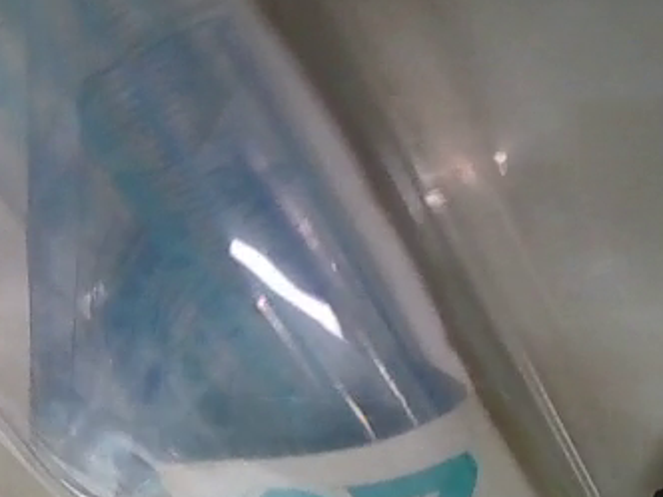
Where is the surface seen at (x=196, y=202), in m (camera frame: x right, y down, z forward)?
(-0.015, -0.005, 0.086)

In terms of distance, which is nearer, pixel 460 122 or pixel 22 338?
pixel 460 122

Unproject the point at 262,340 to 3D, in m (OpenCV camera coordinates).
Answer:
(-0.008, 0.011, 0.092)

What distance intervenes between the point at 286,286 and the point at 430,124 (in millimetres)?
24

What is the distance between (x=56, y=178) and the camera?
93 mm

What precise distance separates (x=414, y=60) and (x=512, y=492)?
0.055m

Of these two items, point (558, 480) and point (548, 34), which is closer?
point (548, 34)

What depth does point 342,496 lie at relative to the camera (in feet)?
0.322

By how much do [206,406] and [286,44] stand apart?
4.8cm

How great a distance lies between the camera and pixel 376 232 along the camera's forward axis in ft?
0.278

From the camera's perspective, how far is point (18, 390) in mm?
121

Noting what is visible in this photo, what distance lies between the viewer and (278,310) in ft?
0.295

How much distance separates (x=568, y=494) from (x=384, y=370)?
33 millimetres

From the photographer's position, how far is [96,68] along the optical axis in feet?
0.271

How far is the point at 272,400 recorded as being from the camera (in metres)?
0.095

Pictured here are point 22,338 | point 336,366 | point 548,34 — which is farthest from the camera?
point 22,338

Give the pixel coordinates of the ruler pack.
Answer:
[218,324]

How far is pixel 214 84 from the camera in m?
0.079
